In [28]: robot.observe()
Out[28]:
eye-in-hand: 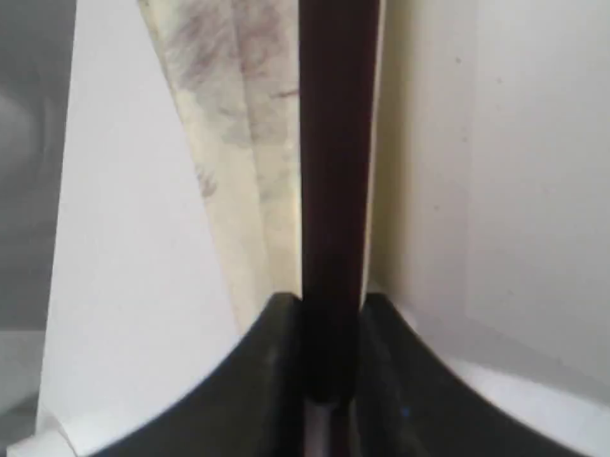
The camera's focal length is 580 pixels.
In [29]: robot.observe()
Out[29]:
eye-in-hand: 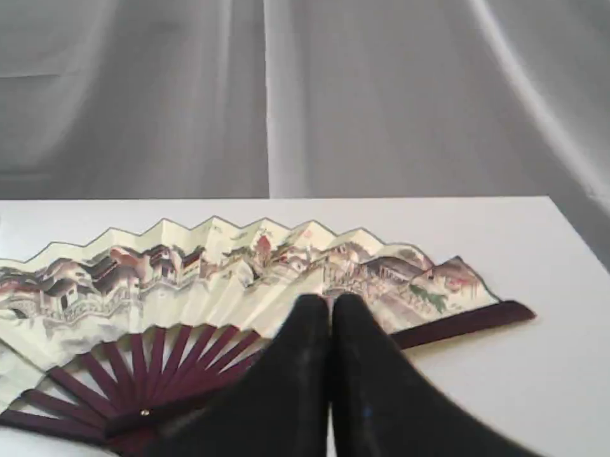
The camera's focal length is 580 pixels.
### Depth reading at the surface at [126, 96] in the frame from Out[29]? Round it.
Estimated at 138 centimetres.

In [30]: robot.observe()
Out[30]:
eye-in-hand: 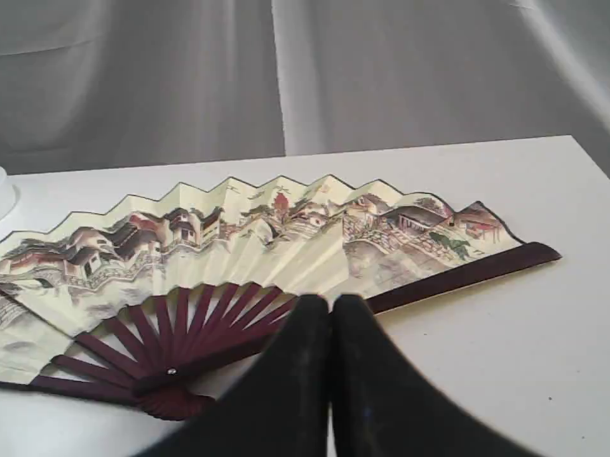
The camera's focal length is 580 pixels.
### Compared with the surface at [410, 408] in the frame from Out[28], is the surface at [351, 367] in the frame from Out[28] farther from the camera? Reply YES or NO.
YES.

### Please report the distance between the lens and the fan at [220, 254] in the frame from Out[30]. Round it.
Roughly 51 centimetres from the viewpoint.

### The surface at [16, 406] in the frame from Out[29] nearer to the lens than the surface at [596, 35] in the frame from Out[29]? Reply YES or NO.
YES.

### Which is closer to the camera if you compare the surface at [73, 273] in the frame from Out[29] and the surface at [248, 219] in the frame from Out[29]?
The surface at [73, 273] in the frame from Out[29], I think.

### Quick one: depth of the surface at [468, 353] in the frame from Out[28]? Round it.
Looks like 11 centimetres.

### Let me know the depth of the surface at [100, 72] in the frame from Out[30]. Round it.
About 138 centimetres.

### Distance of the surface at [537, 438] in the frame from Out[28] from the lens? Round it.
About 6 centimetres.

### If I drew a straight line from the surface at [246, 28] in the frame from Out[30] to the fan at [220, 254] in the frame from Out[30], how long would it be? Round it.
Best guess: 94 centimetres.

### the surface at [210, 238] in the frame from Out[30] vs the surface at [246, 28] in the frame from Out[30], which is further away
I'd go with the surface at [246, 28] in the frame from Out[30].

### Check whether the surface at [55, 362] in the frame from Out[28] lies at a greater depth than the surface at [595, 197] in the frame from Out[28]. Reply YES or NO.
YES.

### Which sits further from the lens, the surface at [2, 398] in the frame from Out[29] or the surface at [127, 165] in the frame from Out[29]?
The surface at [127, 165] in the frame from Out[29].

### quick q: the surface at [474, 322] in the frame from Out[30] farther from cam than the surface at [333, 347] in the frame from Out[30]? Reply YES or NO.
YES.

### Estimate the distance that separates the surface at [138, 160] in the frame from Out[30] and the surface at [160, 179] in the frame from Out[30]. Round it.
Around 87 centimetres, point to point.

